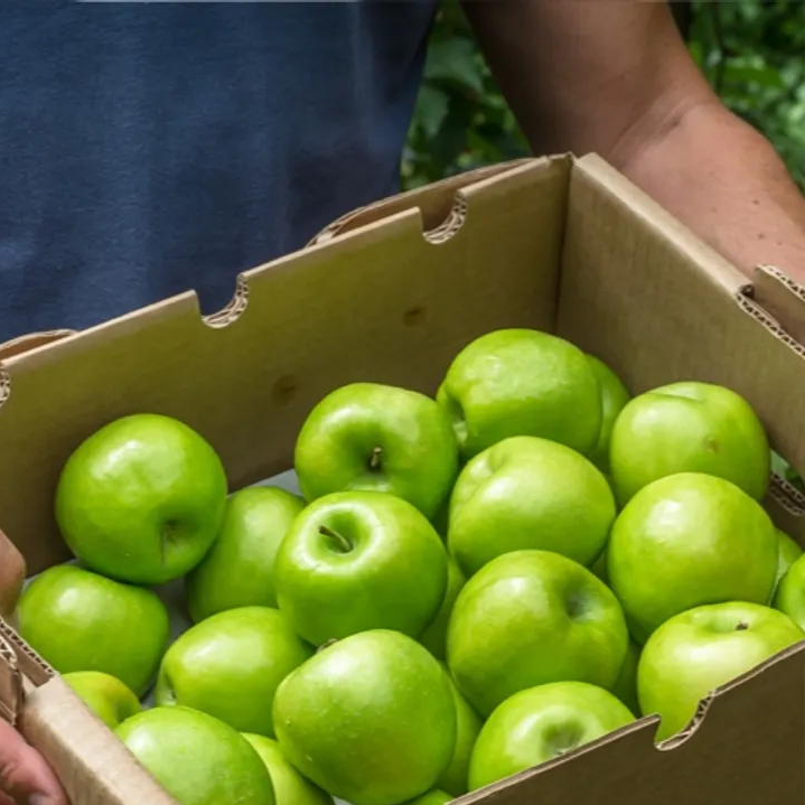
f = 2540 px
Depth reading at the green apple at (367,718)? -> 100.3cm.
